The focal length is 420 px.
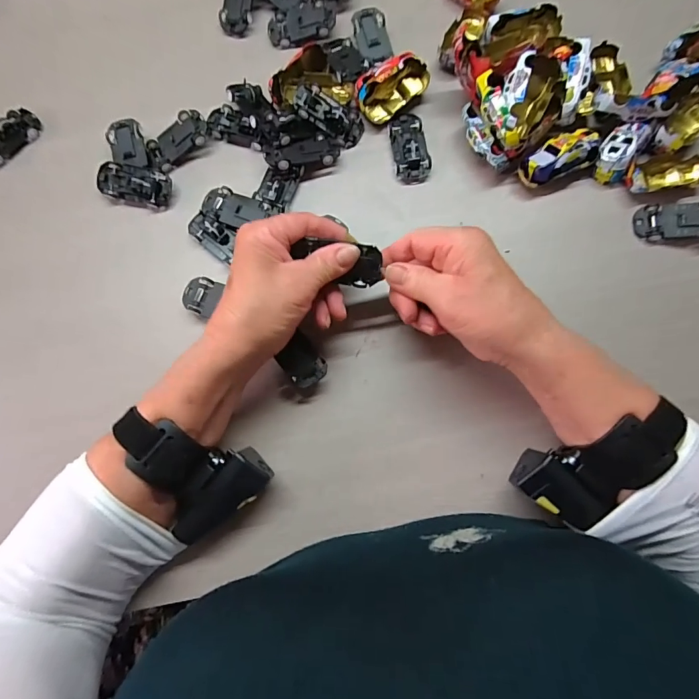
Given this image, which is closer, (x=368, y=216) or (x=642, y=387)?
(x=642, y=387)

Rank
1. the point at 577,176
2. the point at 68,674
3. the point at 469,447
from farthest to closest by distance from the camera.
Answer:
1. the point at 577,176
2. the point at 469,447
3. the point at 68,674

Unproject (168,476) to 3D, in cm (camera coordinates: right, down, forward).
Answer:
(-11.4, 8.0, 26.5)

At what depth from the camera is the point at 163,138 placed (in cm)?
37.3

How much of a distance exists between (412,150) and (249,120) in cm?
14.3

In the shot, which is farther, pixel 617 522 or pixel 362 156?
pixel 362 156

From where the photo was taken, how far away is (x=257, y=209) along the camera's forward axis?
352 millimetres

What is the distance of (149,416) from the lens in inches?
10.20

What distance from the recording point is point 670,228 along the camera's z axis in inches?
13.30

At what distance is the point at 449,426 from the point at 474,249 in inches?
5.38

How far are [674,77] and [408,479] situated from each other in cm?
37.2

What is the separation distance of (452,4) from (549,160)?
0.200 meters

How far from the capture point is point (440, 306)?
272 mm

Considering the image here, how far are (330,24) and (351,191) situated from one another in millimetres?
163

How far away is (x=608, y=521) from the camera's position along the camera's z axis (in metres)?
0.262

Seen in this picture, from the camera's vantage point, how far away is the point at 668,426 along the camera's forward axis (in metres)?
0.249

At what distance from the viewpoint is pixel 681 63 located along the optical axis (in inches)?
13.39

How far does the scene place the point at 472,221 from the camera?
358 millimetres

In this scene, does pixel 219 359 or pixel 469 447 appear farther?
pixel 469 447

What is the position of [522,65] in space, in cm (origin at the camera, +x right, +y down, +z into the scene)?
(13.3, -21.9, 32.4)

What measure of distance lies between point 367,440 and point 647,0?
0.492 metres

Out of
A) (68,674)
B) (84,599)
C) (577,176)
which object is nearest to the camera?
(68,674)

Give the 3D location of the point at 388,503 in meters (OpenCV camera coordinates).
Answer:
(0.030, 0.117, 0.319)
